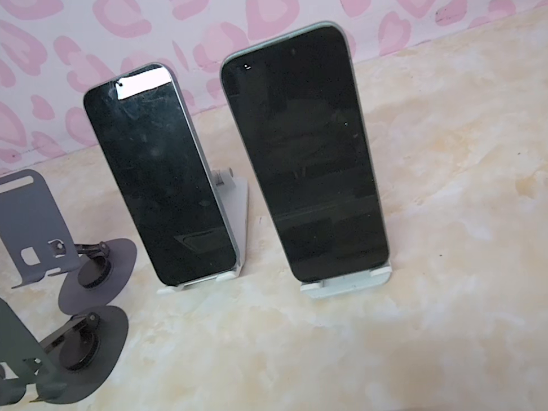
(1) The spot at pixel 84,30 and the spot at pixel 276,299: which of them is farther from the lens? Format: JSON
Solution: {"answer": "spot at pixel 84,30"}
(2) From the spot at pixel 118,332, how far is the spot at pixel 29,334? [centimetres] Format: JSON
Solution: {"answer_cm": 7.6}
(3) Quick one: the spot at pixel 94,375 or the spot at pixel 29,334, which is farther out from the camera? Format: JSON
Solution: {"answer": "spot at pixel 94,375"}
